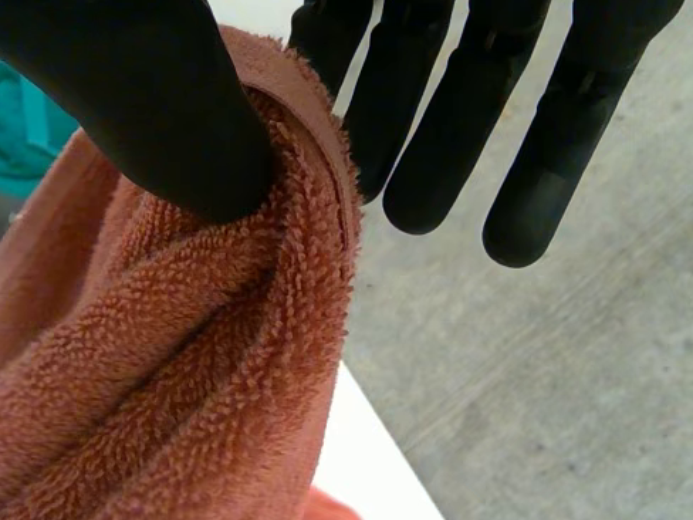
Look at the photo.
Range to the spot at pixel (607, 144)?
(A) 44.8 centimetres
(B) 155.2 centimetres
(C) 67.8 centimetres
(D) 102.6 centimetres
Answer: (C) 67.8 centimetres
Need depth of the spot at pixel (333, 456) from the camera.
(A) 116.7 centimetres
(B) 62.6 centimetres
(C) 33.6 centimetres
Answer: (B) 62.6 centimetres
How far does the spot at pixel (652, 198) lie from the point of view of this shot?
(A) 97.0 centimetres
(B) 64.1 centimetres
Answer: (B) 64.1 centimetres
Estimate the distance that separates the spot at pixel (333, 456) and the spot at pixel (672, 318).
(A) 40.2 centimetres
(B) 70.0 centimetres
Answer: (A) 40.2 centimetres
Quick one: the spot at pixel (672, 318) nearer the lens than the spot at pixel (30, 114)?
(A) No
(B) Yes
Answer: (A) No
